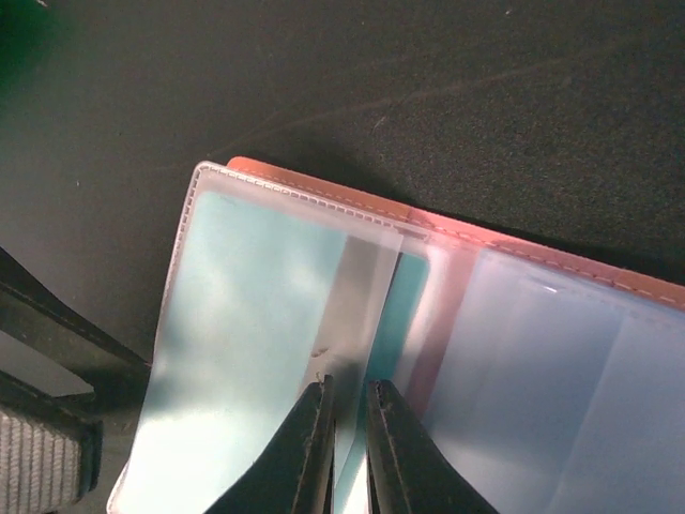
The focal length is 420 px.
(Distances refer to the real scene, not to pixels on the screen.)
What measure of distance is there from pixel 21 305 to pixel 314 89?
0.306 ft

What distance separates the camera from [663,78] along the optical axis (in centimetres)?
7.3

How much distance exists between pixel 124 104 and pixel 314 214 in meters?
0.115

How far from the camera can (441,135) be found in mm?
94

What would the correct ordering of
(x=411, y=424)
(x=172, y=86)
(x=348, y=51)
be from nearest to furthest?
(x=411, y=424) → (x=348, y=51) → (x=172, y=86)

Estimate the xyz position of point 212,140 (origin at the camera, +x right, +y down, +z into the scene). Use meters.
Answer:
(-0.041, -0.038, 0.135)

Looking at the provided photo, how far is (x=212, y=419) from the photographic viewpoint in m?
0.112

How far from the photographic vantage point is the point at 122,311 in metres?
0.159

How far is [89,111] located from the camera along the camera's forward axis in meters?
0.178

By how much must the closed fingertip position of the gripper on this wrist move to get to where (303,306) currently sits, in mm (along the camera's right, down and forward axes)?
(-11, -22, 4)

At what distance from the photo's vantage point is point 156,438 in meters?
0.118

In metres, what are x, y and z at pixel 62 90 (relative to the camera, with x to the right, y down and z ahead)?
(-0.127, -0.078, 0.191)

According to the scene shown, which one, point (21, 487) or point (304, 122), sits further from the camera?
point (304, 122)

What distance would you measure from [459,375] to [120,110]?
160 millimetres

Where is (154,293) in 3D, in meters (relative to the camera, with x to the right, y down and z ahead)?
(-0.065, 0.013, 0.148)

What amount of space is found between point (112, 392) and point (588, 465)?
108mm

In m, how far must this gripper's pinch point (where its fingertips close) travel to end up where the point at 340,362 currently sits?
0.010

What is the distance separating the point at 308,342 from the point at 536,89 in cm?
7.3

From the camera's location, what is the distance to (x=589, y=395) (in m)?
0.074

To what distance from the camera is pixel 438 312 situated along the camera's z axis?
0.288 ft

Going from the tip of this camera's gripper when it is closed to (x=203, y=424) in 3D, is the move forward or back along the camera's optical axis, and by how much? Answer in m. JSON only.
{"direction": "forward", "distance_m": 0.018}

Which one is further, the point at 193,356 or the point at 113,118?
the point at 113,118

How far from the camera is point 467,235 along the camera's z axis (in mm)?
87

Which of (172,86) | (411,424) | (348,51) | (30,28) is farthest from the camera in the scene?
(30,28)

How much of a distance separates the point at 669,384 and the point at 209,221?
0.335 ft

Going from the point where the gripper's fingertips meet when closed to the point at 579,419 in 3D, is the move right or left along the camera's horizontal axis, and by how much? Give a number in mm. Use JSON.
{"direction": "right", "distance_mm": 41}

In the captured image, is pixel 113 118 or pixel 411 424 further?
pixel 113 118
